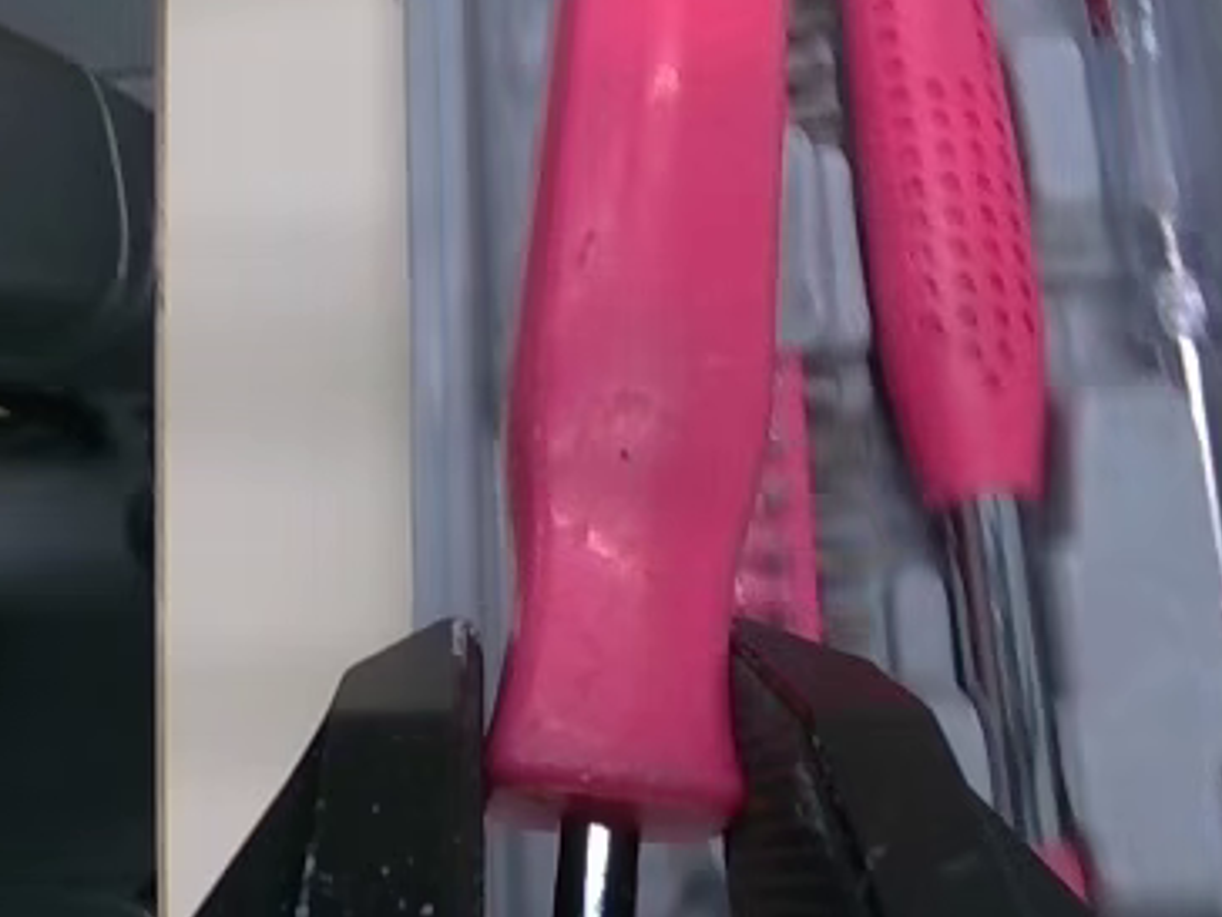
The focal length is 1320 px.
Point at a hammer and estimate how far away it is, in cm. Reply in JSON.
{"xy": [931, 183], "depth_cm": 16.9}
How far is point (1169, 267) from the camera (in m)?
0.171
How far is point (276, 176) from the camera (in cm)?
19.5
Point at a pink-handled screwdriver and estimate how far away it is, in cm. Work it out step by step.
Location: (626, 377)
Endpoints: (518, 590), (729, 605)
Apparent size = √((729 − 518)² + (605 − 590)²) = 212 px
Real size ≈ 1.5 cm
Depth = focal length × real size / apparent size = 1320 × 1.5 / 212 = 9.3 cm
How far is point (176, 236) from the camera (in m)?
0.196
